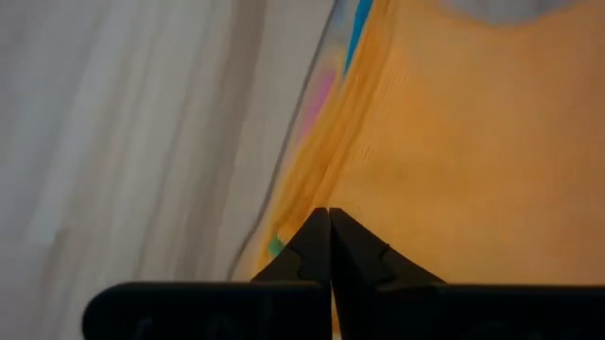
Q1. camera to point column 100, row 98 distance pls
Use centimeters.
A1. 23.8cm

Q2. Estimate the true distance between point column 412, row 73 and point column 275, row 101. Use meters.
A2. 0.111m

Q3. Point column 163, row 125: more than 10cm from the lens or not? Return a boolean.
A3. true

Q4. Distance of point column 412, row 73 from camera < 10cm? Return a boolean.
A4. false

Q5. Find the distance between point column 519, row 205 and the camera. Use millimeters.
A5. 219mm

